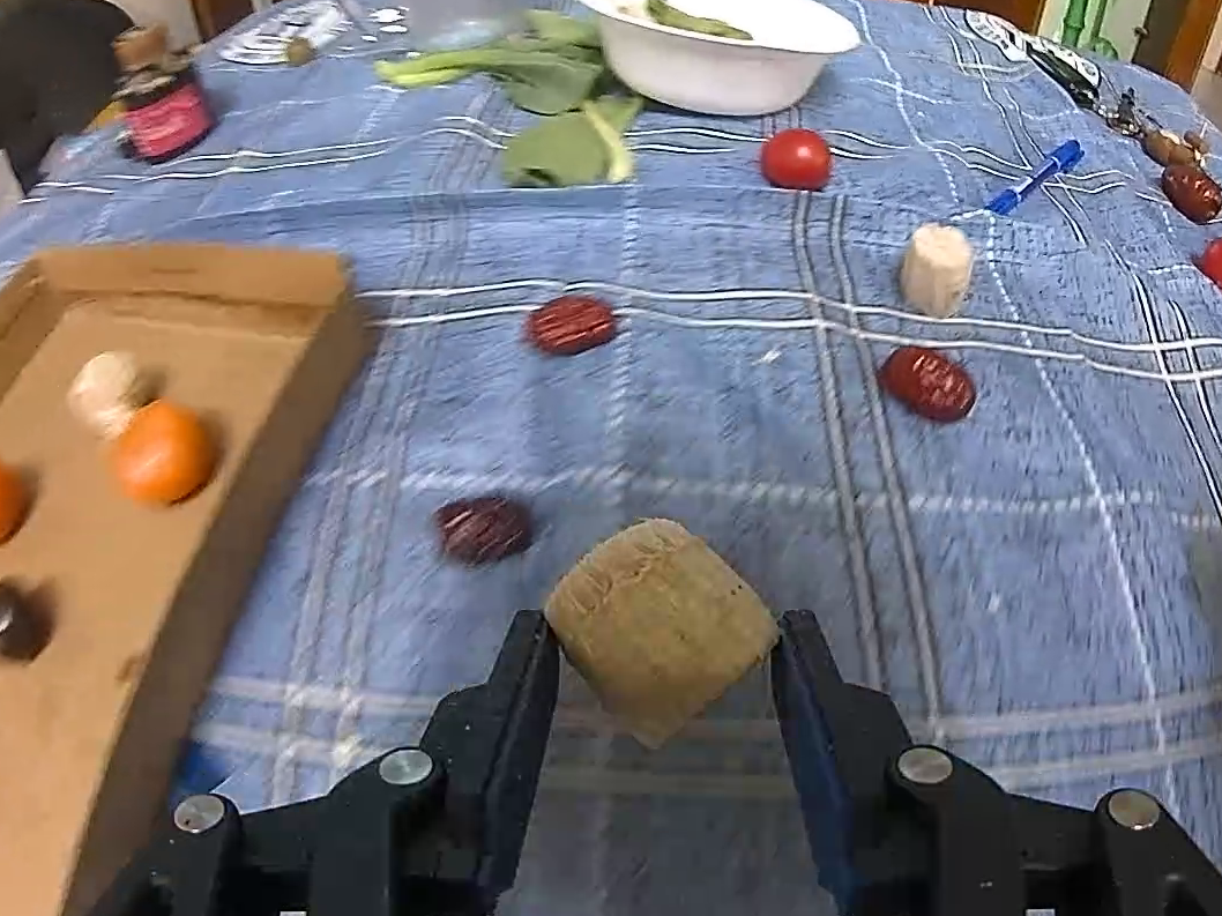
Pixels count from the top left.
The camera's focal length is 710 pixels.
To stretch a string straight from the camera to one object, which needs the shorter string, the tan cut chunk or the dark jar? The tan cut chunk
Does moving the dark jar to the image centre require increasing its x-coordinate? Yes
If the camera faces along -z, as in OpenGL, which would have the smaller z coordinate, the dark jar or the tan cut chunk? The dark jar
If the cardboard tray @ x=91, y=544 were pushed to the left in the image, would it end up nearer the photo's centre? No
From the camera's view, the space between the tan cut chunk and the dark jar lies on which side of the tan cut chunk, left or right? Left
